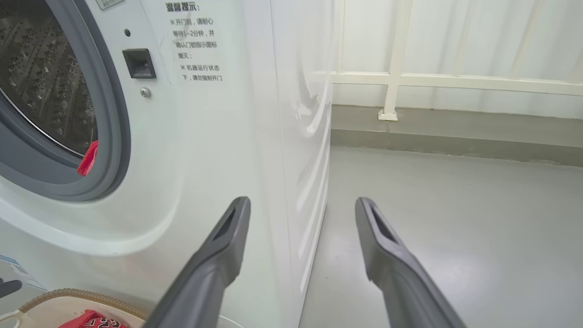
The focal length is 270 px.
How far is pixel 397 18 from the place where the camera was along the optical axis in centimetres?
97.6

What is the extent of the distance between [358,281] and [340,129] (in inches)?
25.65

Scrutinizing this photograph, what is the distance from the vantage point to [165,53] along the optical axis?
18.0 centimetres

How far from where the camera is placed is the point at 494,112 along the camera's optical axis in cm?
113.9

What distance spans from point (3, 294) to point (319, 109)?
2.624ft

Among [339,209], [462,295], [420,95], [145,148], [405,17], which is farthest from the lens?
[420,95]

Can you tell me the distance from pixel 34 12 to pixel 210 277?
71.9 centimetres

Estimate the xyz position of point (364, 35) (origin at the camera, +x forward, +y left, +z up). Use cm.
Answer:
(110.1, -29.4, 52.0)

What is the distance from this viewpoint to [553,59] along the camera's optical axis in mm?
944

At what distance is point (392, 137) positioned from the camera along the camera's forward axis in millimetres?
1028

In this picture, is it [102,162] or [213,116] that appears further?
[102,162]

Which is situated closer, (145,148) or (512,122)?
(145,148)

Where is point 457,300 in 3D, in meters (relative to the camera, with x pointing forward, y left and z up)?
(0.508, -0.338, -0.278)

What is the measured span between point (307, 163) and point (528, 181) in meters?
0.88

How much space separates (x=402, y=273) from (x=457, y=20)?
1.23 metres

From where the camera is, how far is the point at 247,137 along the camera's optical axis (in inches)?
7.85

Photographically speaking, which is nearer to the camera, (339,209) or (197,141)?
(197,141)

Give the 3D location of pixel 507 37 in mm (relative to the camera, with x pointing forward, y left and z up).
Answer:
(969, -793, 466)

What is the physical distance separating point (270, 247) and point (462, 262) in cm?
54.8

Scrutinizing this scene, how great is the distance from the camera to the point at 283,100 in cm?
24.9

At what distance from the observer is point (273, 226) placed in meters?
0.25

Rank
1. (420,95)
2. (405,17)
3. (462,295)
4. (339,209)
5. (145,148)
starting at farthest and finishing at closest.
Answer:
(420,95) → (405,17) → (339,209) → (462,295) → (145,148)

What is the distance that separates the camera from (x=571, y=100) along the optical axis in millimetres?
1029
